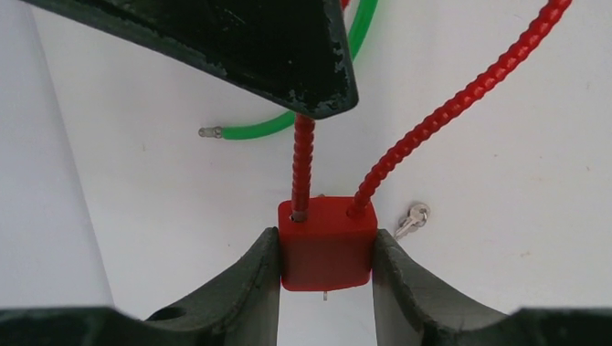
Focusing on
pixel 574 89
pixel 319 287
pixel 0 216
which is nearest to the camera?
pixel 319 287

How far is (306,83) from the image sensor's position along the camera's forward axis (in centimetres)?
9.1

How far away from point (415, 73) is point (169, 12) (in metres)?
0.218

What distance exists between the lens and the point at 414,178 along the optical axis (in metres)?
0.290

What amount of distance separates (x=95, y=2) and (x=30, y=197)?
1.950 feet

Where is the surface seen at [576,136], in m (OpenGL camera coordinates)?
(0.160, 0.022, -0.221)

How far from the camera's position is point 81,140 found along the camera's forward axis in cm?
55.5

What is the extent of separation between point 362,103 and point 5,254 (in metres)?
0.530

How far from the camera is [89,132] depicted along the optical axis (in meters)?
0.539

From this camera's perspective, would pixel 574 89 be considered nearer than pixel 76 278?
Yes

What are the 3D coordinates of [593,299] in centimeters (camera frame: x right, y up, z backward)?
(18.9, -8.4, -24.1)

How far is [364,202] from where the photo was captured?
0.423 ft

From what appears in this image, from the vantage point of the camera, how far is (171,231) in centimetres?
50.0

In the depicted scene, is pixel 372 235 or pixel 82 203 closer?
pixel 372 235

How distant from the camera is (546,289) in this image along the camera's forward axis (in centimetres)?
25.6

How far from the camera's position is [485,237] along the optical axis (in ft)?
0.889

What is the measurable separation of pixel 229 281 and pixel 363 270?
6.0cm

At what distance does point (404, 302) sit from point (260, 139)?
300mm

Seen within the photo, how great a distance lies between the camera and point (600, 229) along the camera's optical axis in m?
0.227

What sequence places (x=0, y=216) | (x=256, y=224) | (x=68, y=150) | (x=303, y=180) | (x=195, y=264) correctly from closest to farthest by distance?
1. (x=303, y=180)
2. (x=256, y=224)
3. (x=195, y=264)
4. (x=0, y=216)
5. (x=68, y=150)

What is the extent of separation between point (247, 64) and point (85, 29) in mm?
475

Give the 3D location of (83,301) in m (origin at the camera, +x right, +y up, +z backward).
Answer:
(-0.350, -0.204, -0.633)
